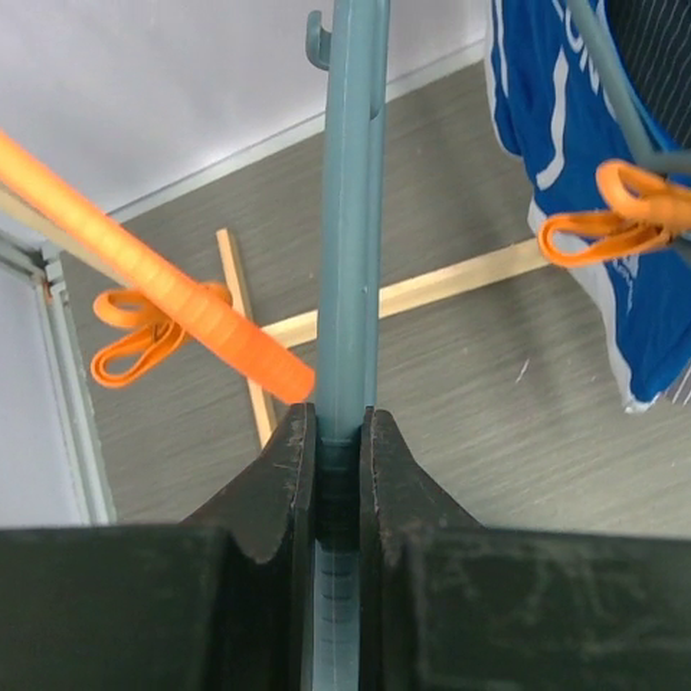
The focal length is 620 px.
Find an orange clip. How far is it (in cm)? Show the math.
Pixel: (658, 209)
Endpoints: (616, 160), (637, 254)
Span in pixels = √((637 − 616)² + (254 − 160)²) = 96 px
True span ≈ 2.9 cm
Distance = focal length × true span / span in pixels = 620 × 2.9 / 96 = 18.7 cm
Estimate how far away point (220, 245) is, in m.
0.660
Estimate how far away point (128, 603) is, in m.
0.032
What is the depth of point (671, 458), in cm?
52.8
